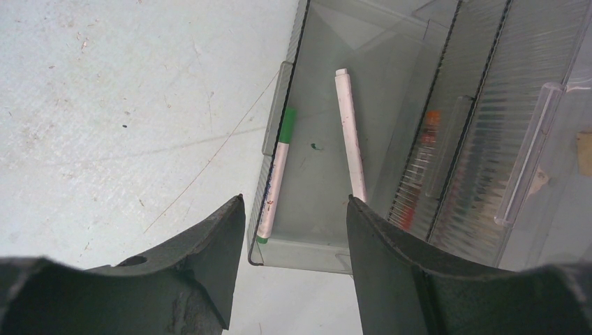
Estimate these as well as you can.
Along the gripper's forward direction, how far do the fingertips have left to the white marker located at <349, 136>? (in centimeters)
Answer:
11.2 cm ahead.
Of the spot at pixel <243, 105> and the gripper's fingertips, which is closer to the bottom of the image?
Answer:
The gripper's fingertips are nearer the bottom of the image than the spot at pixel <243, 105>.
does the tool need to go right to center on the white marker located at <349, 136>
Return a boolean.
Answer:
True
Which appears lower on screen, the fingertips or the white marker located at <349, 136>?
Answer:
In the picture, the fingertips appear lower than the white marker located at <349, 136>.
